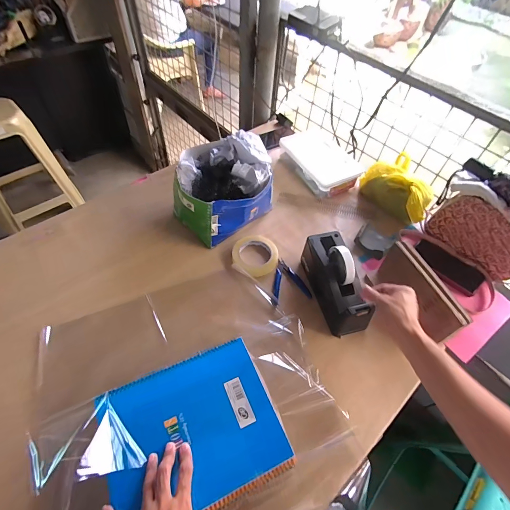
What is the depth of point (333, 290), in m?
0.605
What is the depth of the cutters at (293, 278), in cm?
69.4
